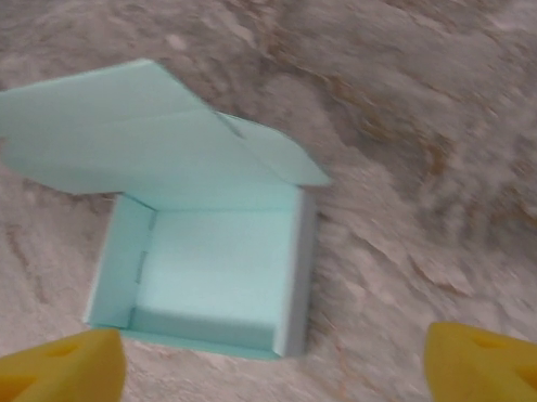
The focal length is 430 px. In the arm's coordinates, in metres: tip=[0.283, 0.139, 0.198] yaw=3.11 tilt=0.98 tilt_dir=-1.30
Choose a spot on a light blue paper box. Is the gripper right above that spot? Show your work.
Light blue paper box: pixel (208, 249)
Going straight down, the gripper lands at: (403, 376)
Offset right in the picture ≈ -0.130 m
Offset up in the picture ≈ 0.095 m
Picture right, in the arm's axes = (cos(yaw), sin(yaw)) = (cos(3.11), sin(3.11)) = (-1.000, 0.032)
Picture up, in the arm's axes = (-sin(yaw), cos(yaw)) = (-0.032, -1.000)
Move = offset right · picture right + offset up · picture up = -0.130 · (-1.000, 0.032) + 0.095 · (-0.032, -1.000) = (0.127, -0.099) m
Target = tip + move = (0.283, 0.139) + (0.127, -0.099) = (0.410, 0.040) m
Length of the move = √(0.127² + (-0.099)²) = 0.161 m
Lined up (within 0.02 m)? 0.161 ≥ 0.02, so no
